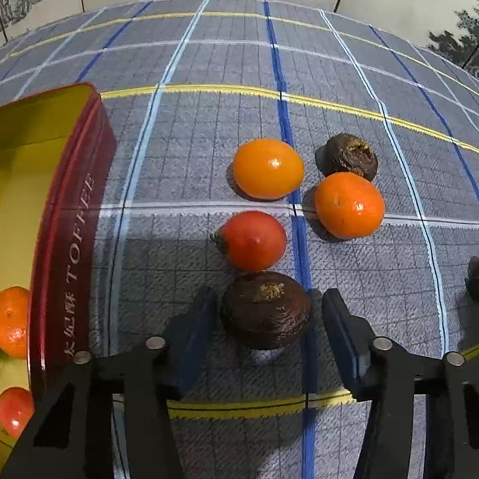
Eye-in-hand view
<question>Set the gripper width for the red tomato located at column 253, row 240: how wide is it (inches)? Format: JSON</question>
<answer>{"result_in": 1.2}</answer>
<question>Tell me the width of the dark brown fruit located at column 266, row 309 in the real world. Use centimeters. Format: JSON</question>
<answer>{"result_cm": 3.8}</answer>
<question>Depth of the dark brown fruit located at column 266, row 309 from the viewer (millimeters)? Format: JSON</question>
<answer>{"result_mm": 101}</answer>
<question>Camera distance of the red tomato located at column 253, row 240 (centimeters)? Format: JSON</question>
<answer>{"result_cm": 11.4}</answer>
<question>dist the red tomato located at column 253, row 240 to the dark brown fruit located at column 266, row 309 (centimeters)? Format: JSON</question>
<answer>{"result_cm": 3.1}</answer>
